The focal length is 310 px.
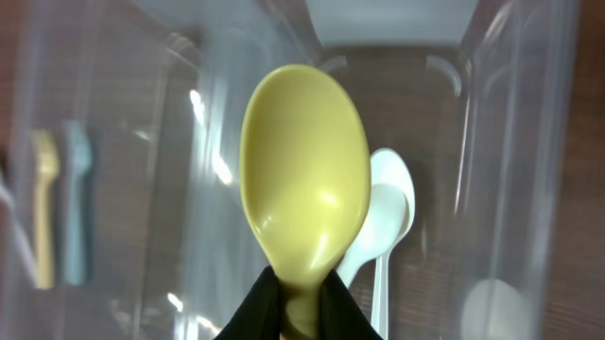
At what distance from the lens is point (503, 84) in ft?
0.641

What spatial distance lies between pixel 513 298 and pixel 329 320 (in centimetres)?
18.4

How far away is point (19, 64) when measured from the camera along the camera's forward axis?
1.094ft

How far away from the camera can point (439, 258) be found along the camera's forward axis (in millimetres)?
202

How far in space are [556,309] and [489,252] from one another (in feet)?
0.153

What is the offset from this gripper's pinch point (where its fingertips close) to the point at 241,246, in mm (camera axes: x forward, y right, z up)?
(150, -46, -27)

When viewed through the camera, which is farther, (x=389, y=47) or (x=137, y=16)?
(x=137, y=16)

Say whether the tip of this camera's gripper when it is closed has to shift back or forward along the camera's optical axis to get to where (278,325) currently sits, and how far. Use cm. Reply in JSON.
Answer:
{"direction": "back", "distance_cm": 1.7}

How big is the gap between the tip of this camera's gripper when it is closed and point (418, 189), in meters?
0.140

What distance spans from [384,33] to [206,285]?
240mm

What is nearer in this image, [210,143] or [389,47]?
[389,47]

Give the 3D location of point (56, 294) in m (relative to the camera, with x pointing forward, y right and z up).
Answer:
(0.302, -0.242, -0.125)

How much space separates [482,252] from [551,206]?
0.049 meters

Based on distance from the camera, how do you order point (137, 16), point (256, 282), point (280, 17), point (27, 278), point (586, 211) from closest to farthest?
point (256, 282), point (586, 211), point (280, 17), point (137, 16), point (27, 278)

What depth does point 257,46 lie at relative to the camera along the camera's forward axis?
9.75 inches

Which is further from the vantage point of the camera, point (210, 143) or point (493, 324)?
point (210, 143)

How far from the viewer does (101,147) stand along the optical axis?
29.3 centimetres

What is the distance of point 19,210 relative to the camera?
32.3 centimetres

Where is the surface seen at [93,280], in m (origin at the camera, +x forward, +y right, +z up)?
(0.289, -0.197, -0.106)

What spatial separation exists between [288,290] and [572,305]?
19.7 cm

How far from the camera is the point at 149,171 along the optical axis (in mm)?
275

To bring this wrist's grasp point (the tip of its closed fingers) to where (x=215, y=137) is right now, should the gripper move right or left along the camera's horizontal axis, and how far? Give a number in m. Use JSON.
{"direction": "left", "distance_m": 0.070}

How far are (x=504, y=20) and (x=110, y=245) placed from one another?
14.30 inches

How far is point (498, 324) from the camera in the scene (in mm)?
190

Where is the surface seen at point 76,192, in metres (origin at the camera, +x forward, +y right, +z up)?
(0.300, -0.221, -0.023)

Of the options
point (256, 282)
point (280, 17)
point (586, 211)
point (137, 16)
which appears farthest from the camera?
point (137, 16)

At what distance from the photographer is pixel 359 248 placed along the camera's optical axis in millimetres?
187
